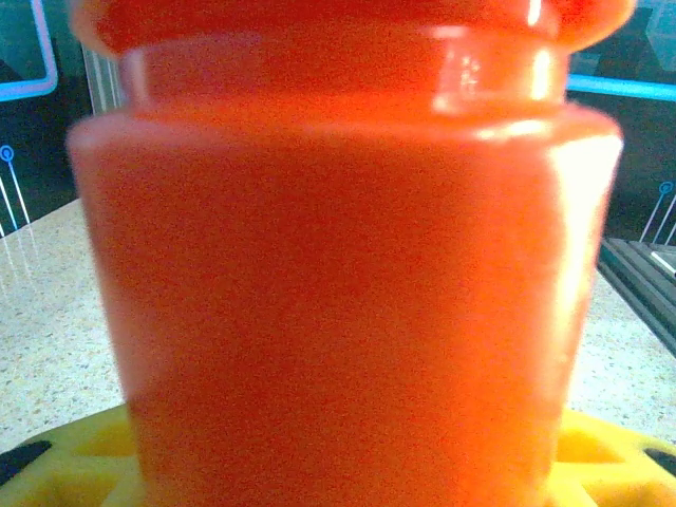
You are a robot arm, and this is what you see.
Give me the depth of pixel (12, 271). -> Pixel (12, 271) sits about 15.9 inches away.
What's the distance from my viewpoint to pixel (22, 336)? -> That's 12.9 inches.
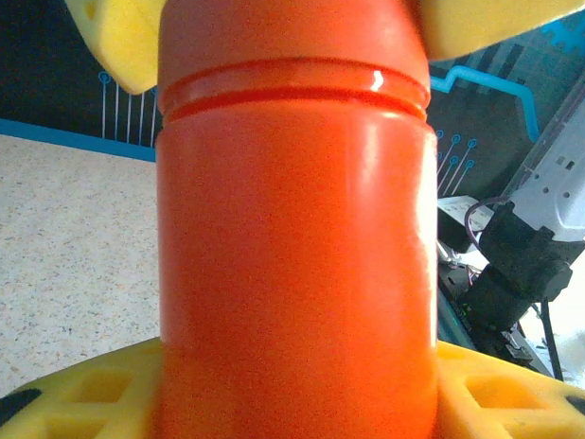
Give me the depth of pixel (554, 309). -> Pixel (554, 309) sits about 21.0 inches away.
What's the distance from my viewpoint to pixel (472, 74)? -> That's 23.8 inches.
